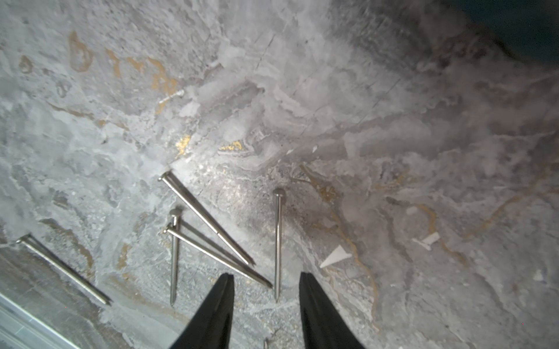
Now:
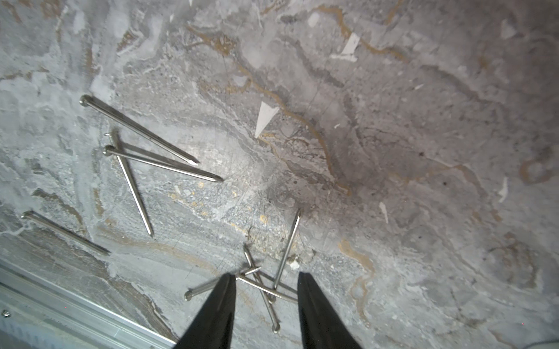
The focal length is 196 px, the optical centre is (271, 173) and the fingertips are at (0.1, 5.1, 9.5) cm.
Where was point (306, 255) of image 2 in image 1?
out of view
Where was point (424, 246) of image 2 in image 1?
out of view
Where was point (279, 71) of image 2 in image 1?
[366, 231]
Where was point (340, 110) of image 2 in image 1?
[401, 276]
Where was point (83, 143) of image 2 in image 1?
[135, 203]
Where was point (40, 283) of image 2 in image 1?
[0, 300]
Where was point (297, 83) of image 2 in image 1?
[377, 245]
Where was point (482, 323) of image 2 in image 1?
out of view
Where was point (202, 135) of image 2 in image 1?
[270, 246]
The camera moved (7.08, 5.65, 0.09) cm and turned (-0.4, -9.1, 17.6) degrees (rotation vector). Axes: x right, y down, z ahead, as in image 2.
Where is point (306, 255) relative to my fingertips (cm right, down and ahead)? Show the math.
Match in image 1: out of view, so can't triangulate
Estimated depth ≈ 13.1 cm
Right of the camera ≈ 2.3 cm
Down from the camera ≈ 5.2 cm
From the fingertips = (right, down, depth) - fingertips = (2.3, 5.2, 13.1) - (0.1, 5.1, 9.5) = (2.2, 0.1, 3.6) cm
If I closed now, would that point be between the fingertips? no
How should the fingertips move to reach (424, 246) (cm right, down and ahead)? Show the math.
Match in image 1: out of view, so can't triangulate
Estimated depth ≈ 11.4 cm
Right of the camera ≈ 9.0 cm
Down from the camera ≈ 4.0 cm
From the fingertips = (right, down, depth) - fingertips = (9.0, 4.0, 11.4) - (0.1, 5.1, 9.5) = (8.9, -1.1, 1.9) cm
If I closed now, would that point be between the fingertips? no
